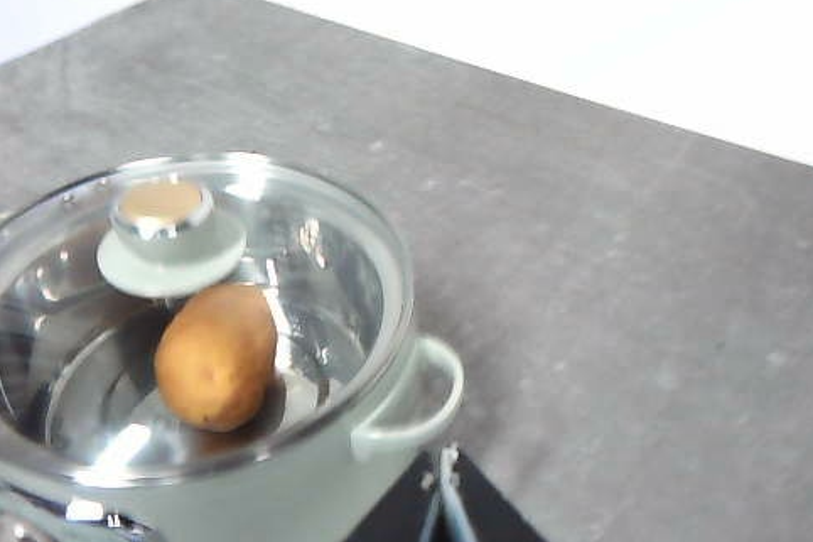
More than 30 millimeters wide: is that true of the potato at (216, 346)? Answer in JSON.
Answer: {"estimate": true}
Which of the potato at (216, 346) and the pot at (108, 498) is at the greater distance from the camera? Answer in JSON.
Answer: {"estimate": "potato"}
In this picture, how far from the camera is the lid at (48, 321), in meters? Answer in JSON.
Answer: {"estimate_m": 0.442}
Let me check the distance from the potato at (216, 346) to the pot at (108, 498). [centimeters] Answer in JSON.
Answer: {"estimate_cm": 11.4}
